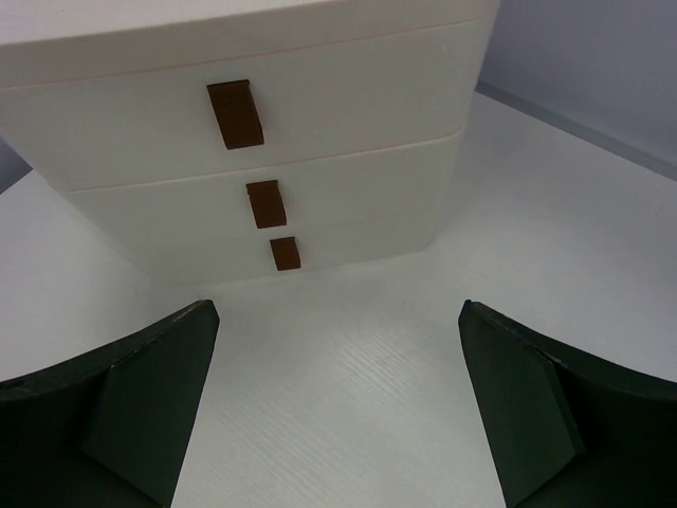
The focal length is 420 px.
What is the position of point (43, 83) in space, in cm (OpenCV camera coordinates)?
(-12.9, -7.5, 18.3)

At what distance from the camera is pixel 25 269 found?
15.96 inches

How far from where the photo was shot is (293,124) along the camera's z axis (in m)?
0.224

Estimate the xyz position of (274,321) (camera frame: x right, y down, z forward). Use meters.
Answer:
(-0.053, 0.060, 0.366)

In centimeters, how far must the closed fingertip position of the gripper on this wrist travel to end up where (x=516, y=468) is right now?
7.3

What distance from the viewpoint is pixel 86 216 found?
0.911ft

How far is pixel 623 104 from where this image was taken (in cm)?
42.0

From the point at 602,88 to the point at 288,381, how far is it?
422 mm

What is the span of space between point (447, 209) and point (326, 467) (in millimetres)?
256

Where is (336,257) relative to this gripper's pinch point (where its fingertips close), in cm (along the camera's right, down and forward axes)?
(0.2, -1.6, 22.1)

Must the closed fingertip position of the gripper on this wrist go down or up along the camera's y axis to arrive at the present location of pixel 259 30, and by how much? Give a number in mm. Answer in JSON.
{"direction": "up", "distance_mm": 114}

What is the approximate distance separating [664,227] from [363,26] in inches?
14.63

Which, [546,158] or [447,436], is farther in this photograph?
[546,158]

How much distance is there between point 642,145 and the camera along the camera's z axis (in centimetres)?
43.8

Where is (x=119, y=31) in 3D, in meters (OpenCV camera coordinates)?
(-0.087, -0.089, 0.166)

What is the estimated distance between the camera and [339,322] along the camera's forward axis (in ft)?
1.189

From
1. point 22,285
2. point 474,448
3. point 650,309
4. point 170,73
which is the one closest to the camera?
point 170,73

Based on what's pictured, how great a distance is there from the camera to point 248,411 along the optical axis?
0.332 meters

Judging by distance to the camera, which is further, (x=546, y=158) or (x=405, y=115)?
(x=546, y=158)

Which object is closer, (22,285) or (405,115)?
(405,115)

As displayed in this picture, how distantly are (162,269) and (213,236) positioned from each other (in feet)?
0.239

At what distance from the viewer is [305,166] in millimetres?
255

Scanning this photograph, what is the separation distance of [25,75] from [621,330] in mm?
433

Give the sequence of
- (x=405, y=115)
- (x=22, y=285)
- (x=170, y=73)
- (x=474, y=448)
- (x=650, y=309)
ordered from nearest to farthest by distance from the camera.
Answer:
(x=170, y=73)
(x=405, y=115)
(x=474, y=448)
(x=650, y=309)
(x=22, y=285)

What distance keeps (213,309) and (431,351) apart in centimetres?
24.1

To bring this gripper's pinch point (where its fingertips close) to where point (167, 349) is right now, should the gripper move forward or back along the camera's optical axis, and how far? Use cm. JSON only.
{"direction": "back", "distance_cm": 4.1}

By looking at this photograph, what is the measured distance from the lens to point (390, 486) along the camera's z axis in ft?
0.990
